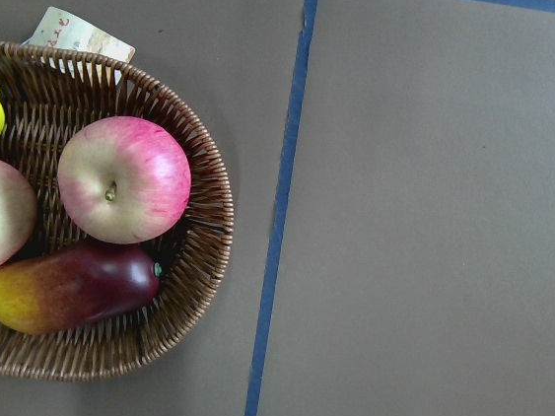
The camera is separated from the point at <352, 404> by 14.8 inches.
Between the point at <5, 272> and the point at <471, 339>, the one lying at greater depth is the point at <471, 339>.
Relative to the camera, the point at <482, 251> sits at a depth of 14.4 inches.
